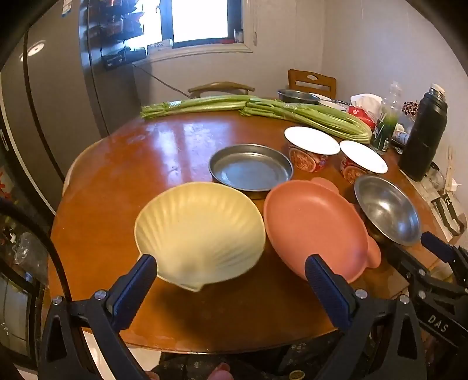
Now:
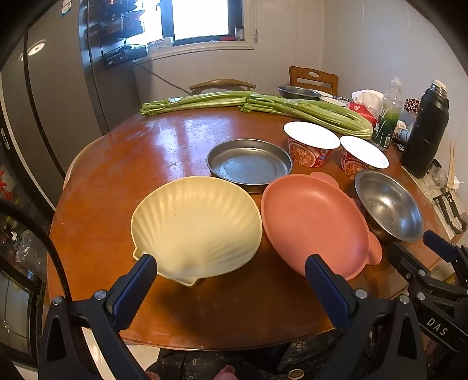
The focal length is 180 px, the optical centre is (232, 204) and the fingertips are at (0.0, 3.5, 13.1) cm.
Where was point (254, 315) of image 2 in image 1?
[257, 318]
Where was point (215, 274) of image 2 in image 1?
[220, 279]
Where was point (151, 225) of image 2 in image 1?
[155, 231]
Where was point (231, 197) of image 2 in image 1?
[234, 203]
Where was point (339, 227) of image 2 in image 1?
[339, 232]
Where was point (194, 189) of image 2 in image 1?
[197, 195]
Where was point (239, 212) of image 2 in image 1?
[242, 218]
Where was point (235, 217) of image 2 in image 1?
[238, 223]
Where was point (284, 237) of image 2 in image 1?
[286, 241]
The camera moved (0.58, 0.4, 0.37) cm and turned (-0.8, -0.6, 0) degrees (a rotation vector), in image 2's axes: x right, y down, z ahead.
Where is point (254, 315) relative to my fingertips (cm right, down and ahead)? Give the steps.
In image 1: (257, 318)
Lens distortion: too large to triangulate
Depth by eye: about 14.6 cm
Right of the camera: about 2.0 cm
Down from the camera: about 10.5 cm
Offset = (right, down, depth) - fingertips = (2.0, 10.5, 14.6) - (0.0, 3.5, 13.1) = (2.0, 7.0, 1.5) cm
Is that point where the fingertips would close? no
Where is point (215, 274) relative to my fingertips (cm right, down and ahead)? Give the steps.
In image 1: (220, 279)
Lens distortion: small
With the camera's turn undone = (220, 279) rotated by (0.8, 0.6, 0) degrees = (222, 276)
Disparity in x = 222 - 215 = 7 px, too small to triangulate
Depth by eye: about 15.9 cm
Right of the camera: about -1.6 cm
Down from the camera: about 6.6 cm
Offset = (right, down, depth) - fingertips = (-1.6, 6.6, 15.9) - (0.0, 3.5, 13.1) = (-1.6, 3.1, 2.8) cm
Is that point where the fingertips would close? no
